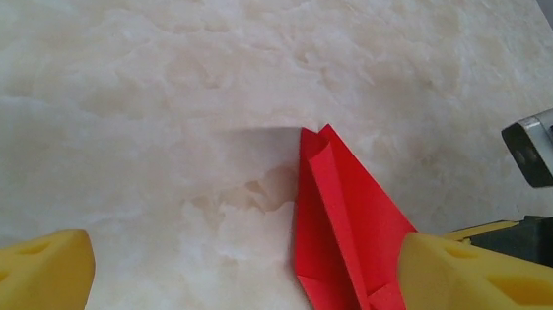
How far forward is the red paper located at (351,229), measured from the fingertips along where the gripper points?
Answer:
11.2cm
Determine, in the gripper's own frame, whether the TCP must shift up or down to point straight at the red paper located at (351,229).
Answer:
down
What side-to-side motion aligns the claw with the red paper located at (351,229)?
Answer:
right 6.5cm
